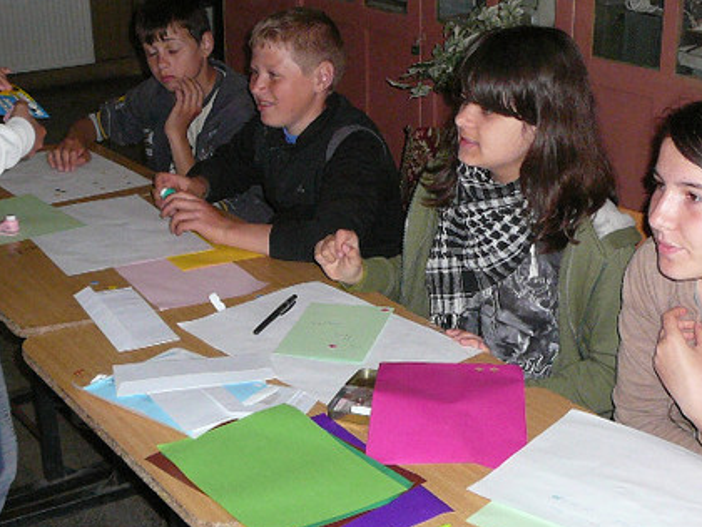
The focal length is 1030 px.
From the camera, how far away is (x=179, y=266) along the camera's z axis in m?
2.29

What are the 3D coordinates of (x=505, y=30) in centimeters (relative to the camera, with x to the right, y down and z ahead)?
(31, -47, 209)

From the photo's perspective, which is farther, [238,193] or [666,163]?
[238,193]

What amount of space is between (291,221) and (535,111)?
643 millimetres

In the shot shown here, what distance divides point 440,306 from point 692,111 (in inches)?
31.6

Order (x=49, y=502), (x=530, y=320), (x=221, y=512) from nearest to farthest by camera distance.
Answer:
(x=221, y=512) < (x=530, y=320) < (x=49, y=502)

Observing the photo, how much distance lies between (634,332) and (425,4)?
6.99ft

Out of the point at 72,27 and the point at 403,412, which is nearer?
the point at 403,412

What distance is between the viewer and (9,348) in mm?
3843

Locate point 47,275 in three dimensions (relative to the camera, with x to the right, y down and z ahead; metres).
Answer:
(-0.64, 0.03, 2.25)

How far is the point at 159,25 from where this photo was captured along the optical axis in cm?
314

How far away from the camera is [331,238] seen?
2.15 meters

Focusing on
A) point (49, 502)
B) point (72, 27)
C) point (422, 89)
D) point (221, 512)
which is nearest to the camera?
point (221, 512)

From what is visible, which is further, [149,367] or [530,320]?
[530,320]

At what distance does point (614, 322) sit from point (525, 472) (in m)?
0.63

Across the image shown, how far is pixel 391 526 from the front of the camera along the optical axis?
1.33m

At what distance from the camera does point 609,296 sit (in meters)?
1.99

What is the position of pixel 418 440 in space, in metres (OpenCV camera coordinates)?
(0.10, 0.27, 1.54)

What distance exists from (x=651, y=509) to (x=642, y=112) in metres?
1.82

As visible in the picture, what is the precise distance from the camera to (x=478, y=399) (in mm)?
1647

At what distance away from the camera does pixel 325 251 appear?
2.15m

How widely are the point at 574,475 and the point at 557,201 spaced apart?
29.9 inches

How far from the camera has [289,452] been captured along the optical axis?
1508 mm
